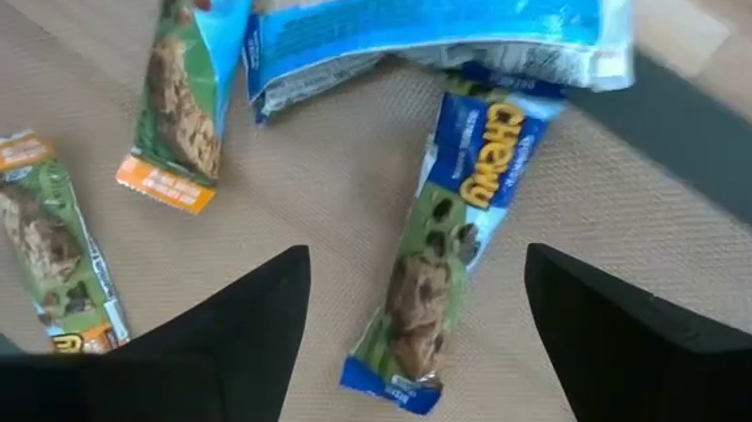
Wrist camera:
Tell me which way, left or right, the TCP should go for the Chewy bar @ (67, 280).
left

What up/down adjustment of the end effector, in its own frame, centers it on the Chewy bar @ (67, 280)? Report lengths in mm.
down: 44

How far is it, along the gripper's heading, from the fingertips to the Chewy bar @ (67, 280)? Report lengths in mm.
59

